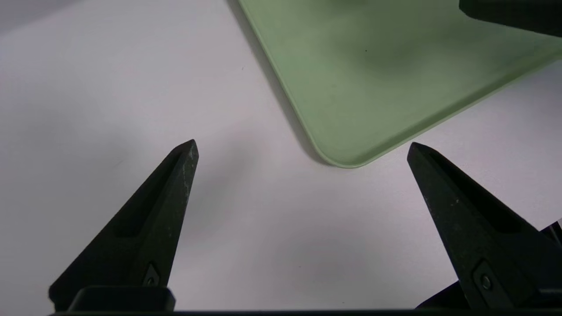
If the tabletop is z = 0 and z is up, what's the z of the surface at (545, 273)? About 183 mm
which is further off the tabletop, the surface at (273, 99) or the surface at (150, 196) The surface at (150, 196)
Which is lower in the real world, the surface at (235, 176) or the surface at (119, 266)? The surface at (235, 176)
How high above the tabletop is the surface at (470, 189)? About 157 mm
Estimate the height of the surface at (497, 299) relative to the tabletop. About 174 mm
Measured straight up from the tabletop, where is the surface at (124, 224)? About 159 mm
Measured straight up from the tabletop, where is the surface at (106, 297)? About 179 mm
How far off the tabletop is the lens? About 241 mm
